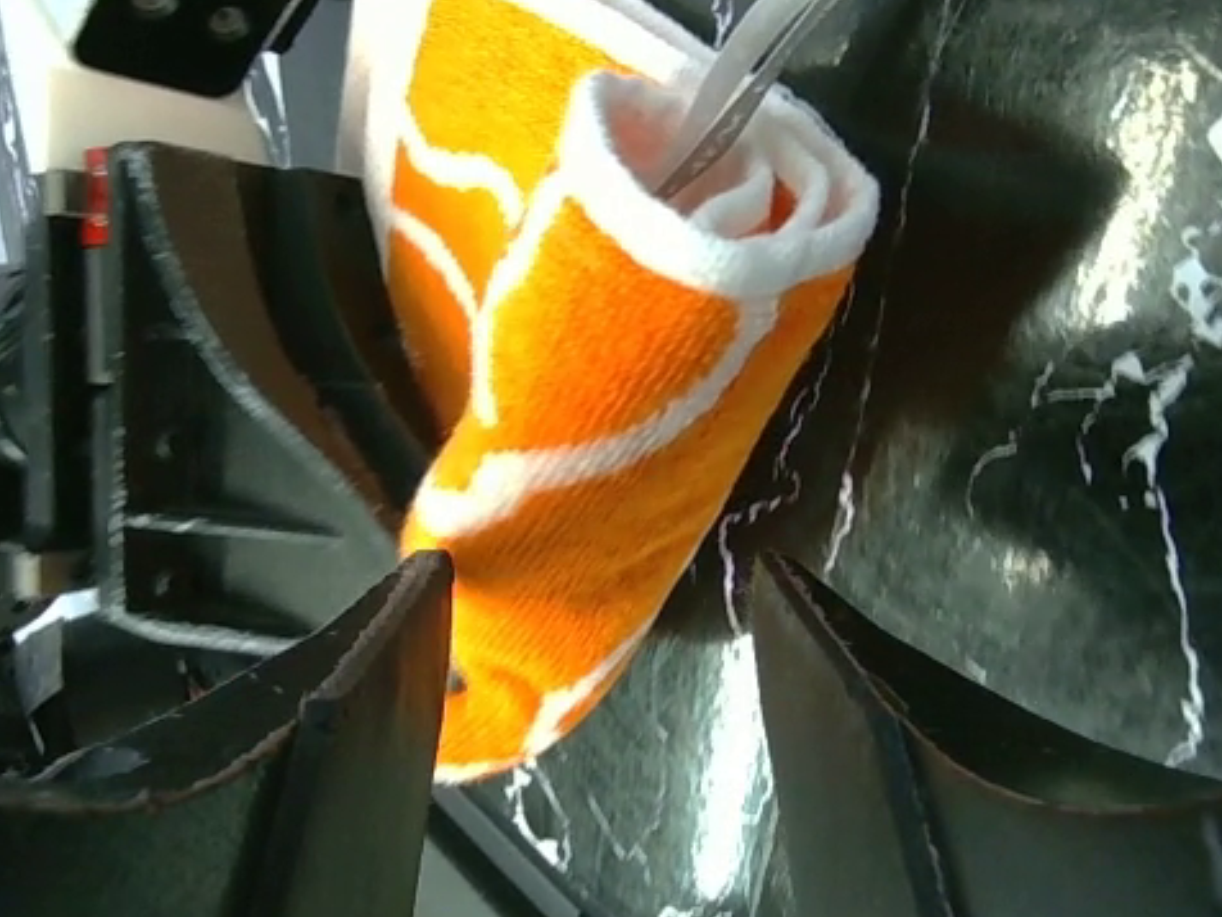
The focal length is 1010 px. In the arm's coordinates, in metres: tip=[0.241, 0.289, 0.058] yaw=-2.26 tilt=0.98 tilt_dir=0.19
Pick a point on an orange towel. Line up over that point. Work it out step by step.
Orange towel: pixel (602, 409)
Where the gripper would land: (643, 559)
Offset right in the image ≈ 0.008 m (as if seen from straight overhead; perspective puts the point's pixel left of the landing spot)
Offset up in the image ≈ 0.028 m
Image right, in the arm's axes = (cos(yaw), sin(yaw)) = (cos(-2.26), sin(-2.26)) = (-0.636, -0.772)
Image up, in the arm's axes = (-sin(yaw), cos(yaw)) = (0.772, -0.636)
Move = offset right × image right + offset up × image up = 0.008 × (-0.636, -0.772) + 0.028 × (0.772, -0.636) = (0.017, -0.024) m
Target = tip + move = (0.241, 0.289) + (0.017, -0.024) = (0.258, 0.265) m
Length of the move = √(0.017² + (-0.024)²) = 0.029 m
Lined up already (within 0.02 m)? 0.029 ≥ 0.02, so no
